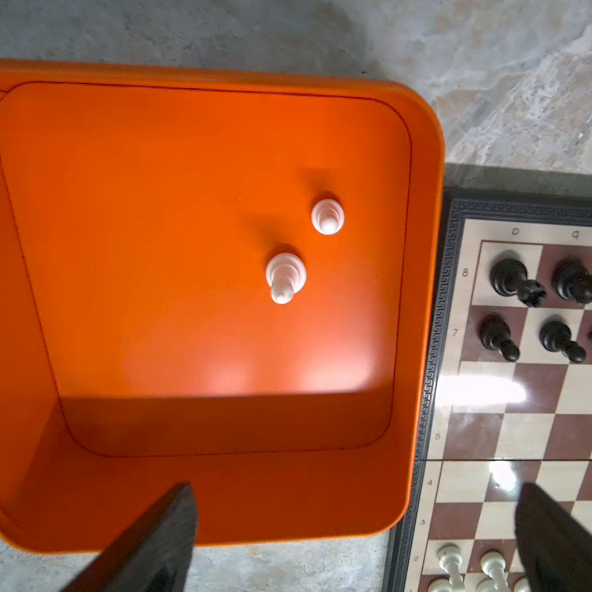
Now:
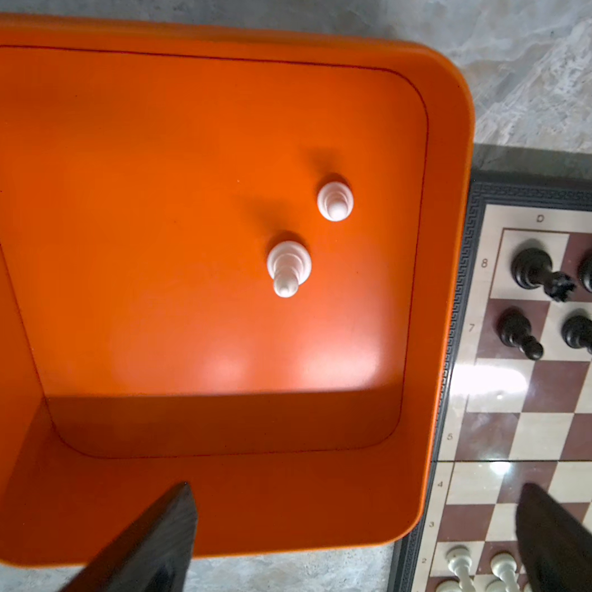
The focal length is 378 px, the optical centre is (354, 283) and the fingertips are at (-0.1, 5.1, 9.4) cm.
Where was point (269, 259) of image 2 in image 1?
[267, 269]
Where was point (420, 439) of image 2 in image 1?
[407, 438]
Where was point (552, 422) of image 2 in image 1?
[534, 422]
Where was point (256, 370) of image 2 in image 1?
[256, 373]
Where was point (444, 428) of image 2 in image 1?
[432, 428]
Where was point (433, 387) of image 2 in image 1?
[416, 387]
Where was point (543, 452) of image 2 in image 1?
[527, 451]
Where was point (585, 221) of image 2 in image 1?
[557, 233]
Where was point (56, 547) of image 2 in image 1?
[70, 537]
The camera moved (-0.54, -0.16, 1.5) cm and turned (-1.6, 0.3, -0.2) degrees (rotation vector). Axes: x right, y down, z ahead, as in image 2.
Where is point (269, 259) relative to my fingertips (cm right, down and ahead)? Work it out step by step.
Same point in image 1: (267, 269)
Lens distortion: small
With the camera's turn undone = (267, 269) rotated by (1.6, -0.3, 0.2) degrees = (265, 258)
Shift in x = 265 - 269 = -4 px, too small to triangulate
Depth by eye ≈ 16.7 cm
Right of the camera = (x - centre x) * depth / focal length = (269 - 354) * 16.7 / 378 = -3.8 cm
Down from the camera = (y - centre y) * depth / focal length = (259 - 283) * 16.7 / 378 = -1.1 cm
From the fingertips = (right, down, depth) - fingertips = (-3.8, -1.1, 16.7) - (-0.1, 5.1, 9.4) = (-3.7, -6.2, 7.3) cm
Between the fingers? no
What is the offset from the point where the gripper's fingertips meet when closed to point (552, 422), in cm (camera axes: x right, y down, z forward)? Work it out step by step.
Same point in image 1: (534, 422)
Lens distortion: small
With the camera's turn undone = (534, 422) rotated by (1.6, -0.3, 0.2) degrees = (529, 410)
Shift in x = 529 - 552 = -23 px
Pixels from centre = 529 - 354 = 175 px
Depth = (focal length * move right - pixels from centre * move ahead) / shift = (378 * (-0.54) - 175 * 1.5) / (-23) = (-204.12 - 262.5) / (-23) = -466.62 / (-23) = 20.3 cm
Right of the camera ≈ 10.7 cm
Down from the camera ≈ 7.0 cm
From the fingertips = (right, down, depth) - fingertips = (10.7, 7.0, 20.3) - (-0.1, 5.1, 9.4) = (10.8, 1.9, 10.9) cm
Between the fingers? no
